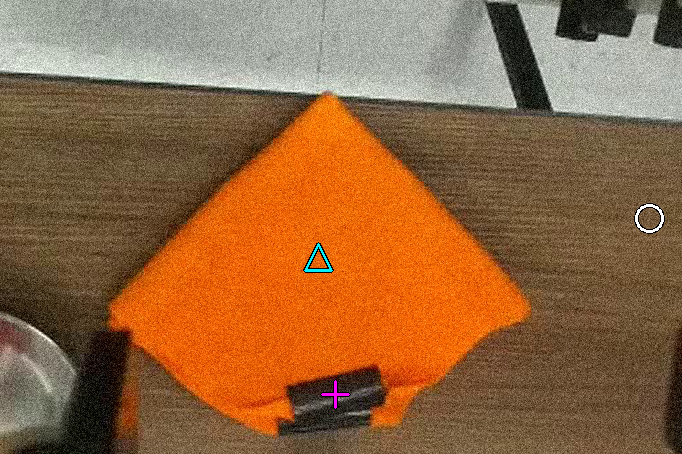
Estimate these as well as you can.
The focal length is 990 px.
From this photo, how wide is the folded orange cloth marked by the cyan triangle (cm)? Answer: 14.7 centimeters
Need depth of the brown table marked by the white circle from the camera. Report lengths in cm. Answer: 48.3 centimeters
